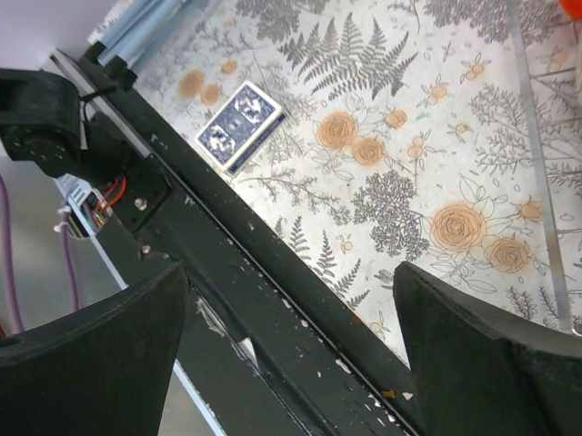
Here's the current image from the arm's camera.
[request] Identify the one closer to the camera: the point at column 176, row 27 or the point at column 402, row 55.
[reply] point at column 402, row 55
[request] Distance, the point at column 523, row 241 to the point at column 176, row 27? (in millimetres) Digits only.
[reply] 462
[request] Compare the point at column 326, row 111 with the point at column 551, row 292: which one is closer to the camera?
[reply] point at column 551, row 292
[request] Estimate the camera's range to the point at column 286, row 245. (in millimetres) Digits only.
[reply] 379
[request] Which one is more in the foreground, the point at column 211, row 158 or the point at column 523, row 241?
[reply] point at column 523, row 241
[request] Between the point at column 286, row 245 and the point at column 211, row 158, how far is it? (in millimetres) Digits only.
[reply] 125
